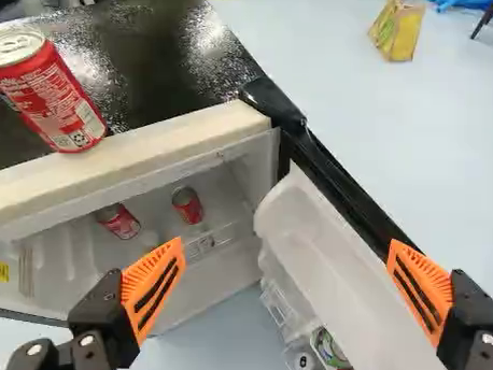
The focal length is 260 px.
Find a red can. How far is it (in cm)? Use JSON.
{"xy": [44, 93], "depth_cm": 21.1}
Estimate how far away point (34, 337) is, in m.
0.815
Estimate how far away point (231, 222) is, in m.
0.697
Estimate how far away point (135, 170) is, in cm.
27.8
